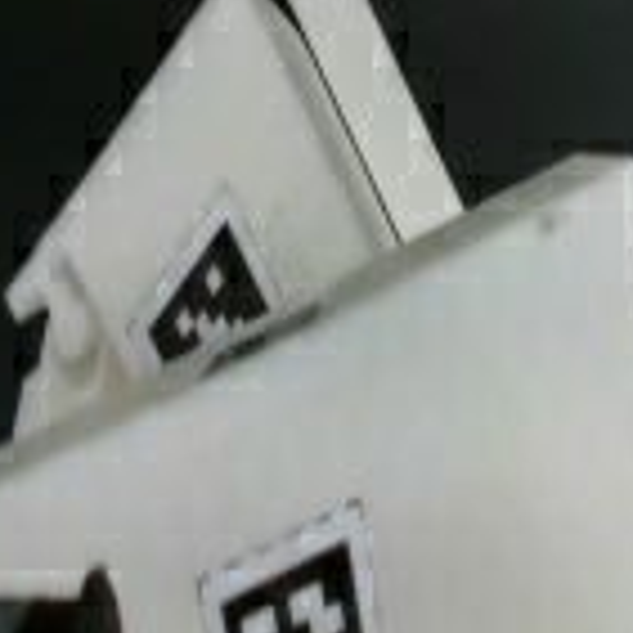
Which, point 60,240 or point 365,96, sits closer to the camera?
point 60,240

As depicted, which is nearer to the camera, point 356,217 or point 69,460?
point 69,460

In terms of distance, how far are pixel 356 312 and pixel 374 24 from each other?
0.474 ft

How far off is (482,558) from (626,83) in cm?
18.4

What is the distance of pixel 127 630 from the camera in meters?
0.111

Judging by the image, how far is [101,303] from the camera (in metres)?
0.142

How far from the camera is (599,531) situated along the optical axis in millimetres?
106

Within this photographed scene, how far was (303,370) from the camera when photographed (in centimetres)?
10.7

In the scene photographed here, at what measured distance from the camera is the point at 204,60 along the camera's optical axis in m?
0.137

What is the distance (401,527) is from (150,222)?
6.3 cm

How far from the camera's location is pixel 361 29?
238mm

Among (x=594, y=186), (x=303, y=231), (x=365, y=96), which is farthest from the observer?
(x=365, y=96)

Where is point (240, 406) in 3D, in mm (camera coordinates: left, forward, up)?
(11, 108, -8)

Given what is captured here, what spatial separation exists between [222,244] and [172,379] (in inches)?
0.95

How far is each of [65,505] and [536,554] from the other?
7.1cm

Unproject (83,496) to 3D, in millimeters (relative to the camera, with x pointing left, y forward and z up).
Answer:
(35, 110, -15)

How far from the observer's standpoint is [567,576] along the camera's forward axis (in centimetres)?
10.7

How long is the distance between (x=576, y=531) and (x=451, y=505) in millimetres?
19

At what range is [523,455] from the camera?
0.346ft

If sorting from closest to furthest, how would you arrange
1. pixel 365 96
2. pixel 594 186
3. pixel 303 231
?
pixel 594 186, pixel 303 231, pixel 365 96

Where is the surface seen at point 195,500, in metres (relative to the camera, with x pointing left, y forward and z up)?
(0.018, 0.109, -0.015)

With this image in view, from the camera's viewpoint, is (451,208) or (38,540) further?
(451,208)

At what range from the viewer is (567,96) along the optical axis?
254mm
